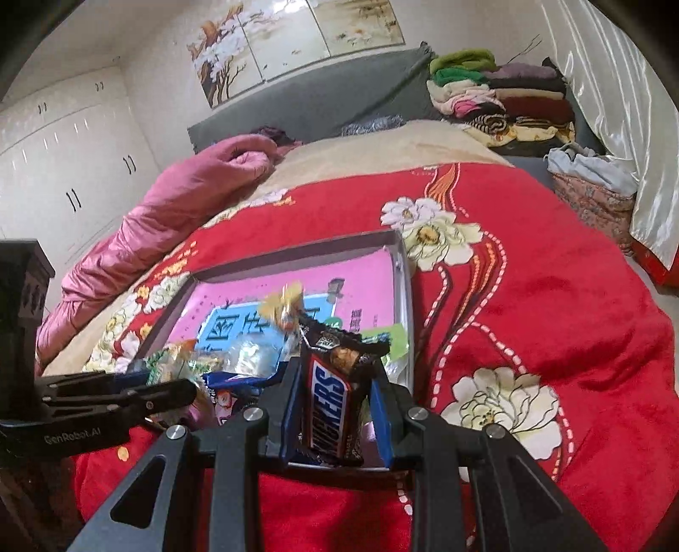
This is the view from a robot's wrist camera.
**Question:** Distance to point (x=300, y=188) exceeds distance to point (x=346, y=476) by how much?
**Answer:** 0.475 metres

**Question:** Depth difference? point (x=330, y=124) vs. point (x=506, y=148).
**Answer:** 0.623 metres

**Question:** Which one is closer up, the red bedspread at (x=531, y=306) or point (x=193, y=228)?
**Answer:** the red bedspread at (x=531, y=306)

**Question:** Please tell me the depth of point (x=526, y=179) as seen from the camera.
**Answer:** 0.339 metres

